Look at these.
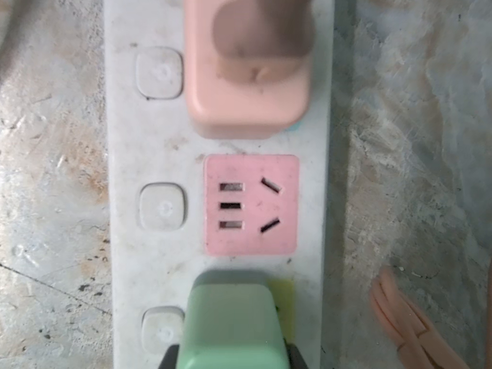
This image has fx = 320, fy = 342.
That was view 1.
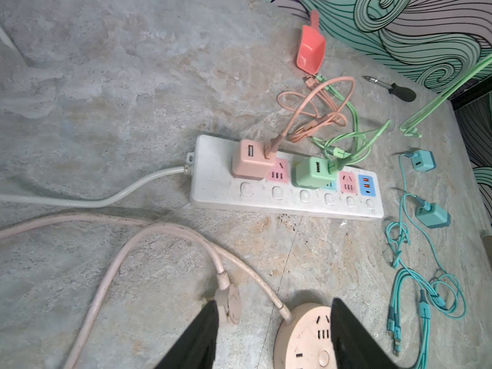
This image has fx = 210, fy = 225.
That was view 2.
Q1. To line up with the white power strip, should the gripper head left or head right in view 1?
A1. Left

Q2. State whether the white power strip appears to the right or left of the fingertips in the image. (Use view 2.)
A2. Right

